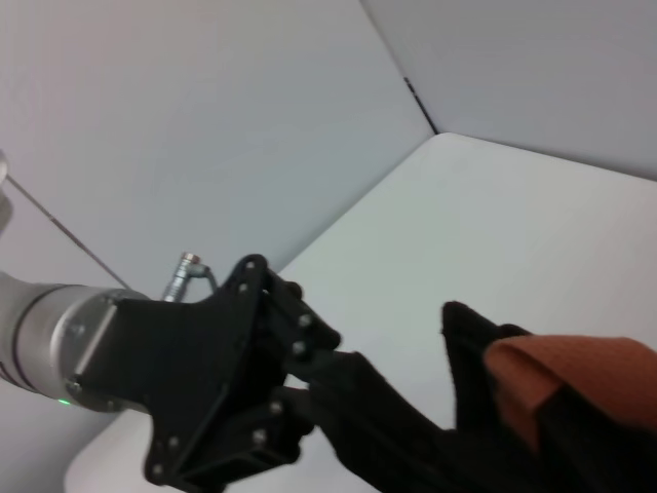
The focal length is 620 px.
How far from the camera would you say the surface at x=349, y=299 is?
A. 389 millimetres
B. 628 millimetres
-> B
What is the distance between the surface at x=28, y=221 and the surface at x=326, y=111, measured point to point?
A. 520 millimetres
B. 336 millimetres
C. 806 millimetres
-> B
Checking: how far is the surface at x=505, y=191 from my camera right now?
A. 617 millimetres
B. 1097 millimetres
C. 1950 millimetres
-> A
How far back from the lens is the surface at x=288, y=69?
A. 681 millimetres
B. 1332 millimetres
-> A
From where this photo was taken, how far away is the surface at x=605, y=151?
A. 286 millimetres
B. 559 millimetres
-> B
